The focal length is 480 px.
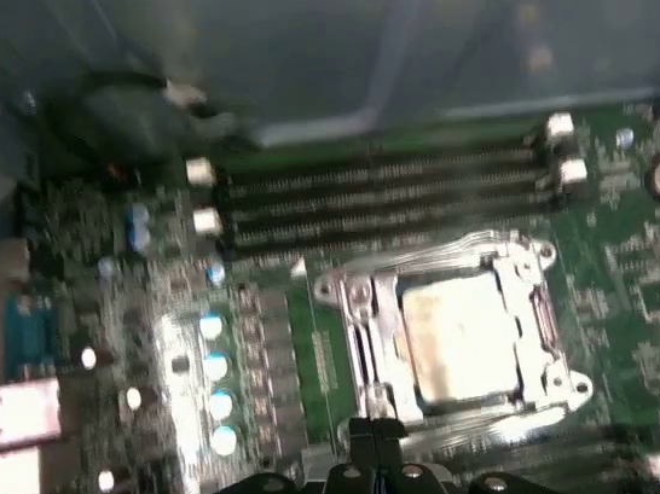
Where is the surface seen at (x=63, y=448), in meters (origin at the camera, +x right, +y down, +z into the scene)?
(-0.089, 0.067, 0.160)

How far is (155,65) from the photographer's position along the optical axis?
14.8 cm

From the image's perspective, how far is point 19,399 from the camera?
5.82 inches

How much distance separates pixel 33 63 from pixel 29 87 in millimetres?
11

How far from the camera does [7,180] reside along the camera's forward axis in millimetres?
142

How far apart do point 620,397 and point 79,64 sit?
0.23m

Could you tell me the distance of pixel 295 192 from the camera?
19.8 cm

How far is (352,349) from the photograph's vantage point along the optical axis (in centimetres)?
18.2

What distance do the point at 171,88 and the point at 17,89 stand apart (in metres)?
0.04

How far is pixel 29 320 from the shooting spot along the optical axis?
0.573 feet

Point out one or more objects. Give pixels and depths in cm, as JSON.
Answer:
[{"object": "cpu cover", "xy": [376, 325], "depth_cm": 18.3}]

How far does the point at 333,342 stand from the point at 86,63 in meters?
0.12

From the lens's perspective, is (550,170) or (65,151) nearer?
(65,151)

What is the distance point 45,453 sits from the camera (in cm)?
14.9

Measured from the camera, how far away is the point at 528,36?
6.30 inches

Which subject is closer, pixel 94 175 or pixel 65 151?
pixel 65 151

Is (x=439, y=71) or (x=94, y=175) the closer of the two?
(x=439, y=71)

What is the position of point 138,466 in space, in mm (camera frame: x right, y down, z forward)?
(-67, 78, 168)
